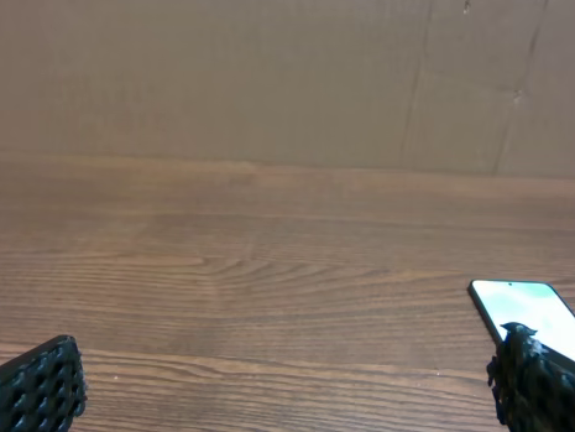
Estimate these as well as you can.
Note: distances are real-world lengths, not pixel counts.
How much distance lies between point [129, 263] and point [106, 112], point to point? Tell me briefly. The distance of point [129, 263] from point [106, 112] is about 296 millimeters.
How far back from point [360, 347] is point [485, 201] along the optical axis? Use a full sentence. Along the optical axis, point [485, 201] is offset behind point [360, 347] by 220 millimeters.
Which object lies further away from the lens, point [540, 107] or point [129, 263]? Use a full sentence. Comparing point [129, 263] and point [540, 107], the more distant object is point [540, 107].
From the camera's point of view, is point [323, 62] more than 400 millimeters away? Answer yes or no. yes
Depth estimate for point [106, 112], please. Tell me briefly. The z-distance from the camera to point [106, 112] is 581 millimeters.
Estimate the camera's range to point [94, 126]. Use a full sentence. Relative to the camera, point [94, 126] sits at a depth of 593 millimeters.
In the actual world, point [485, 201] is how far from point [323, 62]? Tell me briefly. The 3D distance between point [485, 201] and point [323, 62] comes to 283 millimeters.
